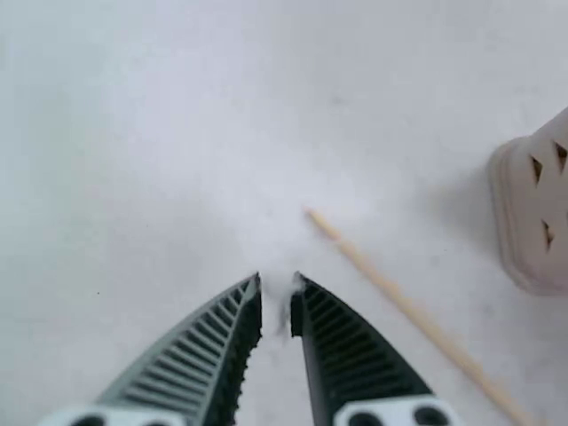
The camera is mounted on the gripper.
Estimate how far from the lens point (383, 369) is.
~0.090 m.
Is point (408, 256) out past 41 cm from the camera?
No.
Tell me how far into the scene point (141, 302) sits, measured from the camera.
~0.191 m.
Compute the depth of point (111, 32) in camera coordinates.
~0.221 m.
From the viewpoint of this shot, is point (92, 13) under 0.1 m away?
No.
